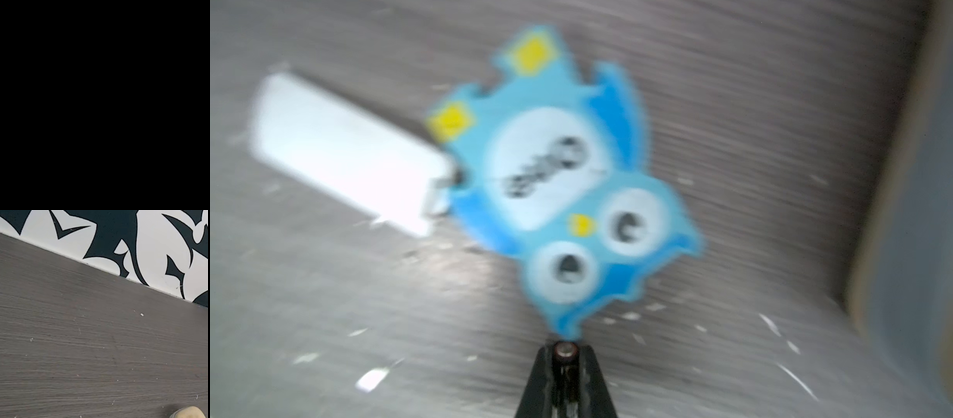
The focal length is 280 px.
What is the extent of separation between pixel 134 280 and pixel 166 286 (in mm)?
103

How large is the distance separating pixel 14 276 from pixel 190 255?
17.22 inches

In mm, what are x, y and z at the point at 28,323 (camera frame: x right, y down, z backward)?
(-98, 15, -463)

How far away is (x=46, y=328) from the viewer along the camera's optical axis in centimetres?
47.2

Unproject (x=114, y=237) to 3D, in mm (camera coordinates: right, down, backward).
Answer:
(31, -157, -665)

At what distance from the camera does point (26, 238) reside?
2.056 feet

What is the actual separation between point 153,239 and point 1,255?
1.052ft

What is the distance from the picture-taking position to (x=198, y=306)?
2.757 feet

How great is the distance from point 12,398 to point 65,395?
0.203ft

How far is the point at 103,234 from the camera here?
0.65 m

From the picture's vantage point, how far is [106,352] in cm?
49.7

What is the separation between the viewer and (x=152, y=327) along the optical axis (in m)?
0.62

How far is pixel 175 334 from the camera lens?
658 millimetres

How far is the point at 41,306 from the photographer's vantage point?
19.57 inches

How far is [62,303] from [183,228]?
13.85 inches

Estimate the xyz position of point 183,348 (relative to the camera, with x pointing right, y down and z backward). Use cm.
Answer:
(18.6, 7.3, -63.6)

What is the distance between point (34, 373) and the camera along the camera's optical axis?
0.41 m
